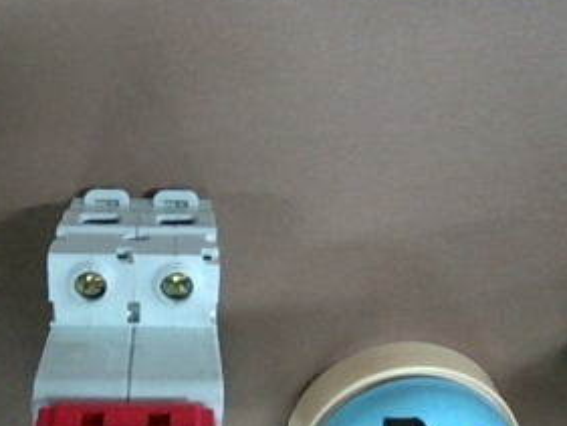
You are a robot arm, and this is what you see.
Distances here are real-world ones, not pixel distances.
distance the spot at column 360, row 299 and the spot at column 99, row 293 Roughly 8.1 cm.
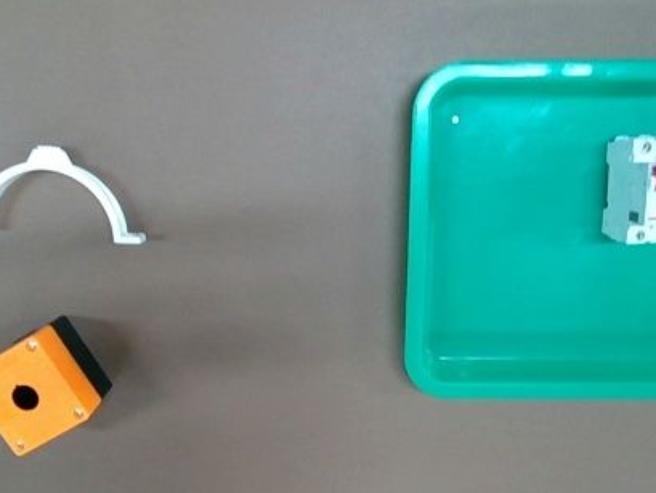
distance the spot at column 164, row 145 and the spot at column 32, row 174 Roughly 11.1 cm.
